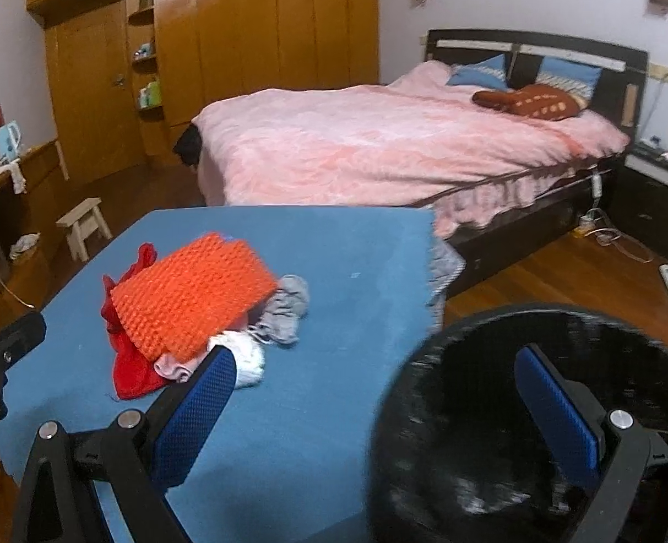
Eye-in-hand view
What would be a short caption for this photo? Robot gripper near a cloth pile in a bedroom
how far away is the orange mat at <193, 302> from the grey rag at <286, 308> Approx. 97 mm.
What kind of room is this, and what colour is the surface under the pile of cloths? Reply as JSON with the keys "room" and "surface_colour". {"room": "bedroom", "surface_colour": "blue"}
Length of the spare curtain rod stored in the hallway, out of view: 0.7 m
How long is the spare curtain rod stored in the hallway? 0.7 m
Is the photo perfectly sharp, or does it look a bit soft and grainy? A bit soft and grainy
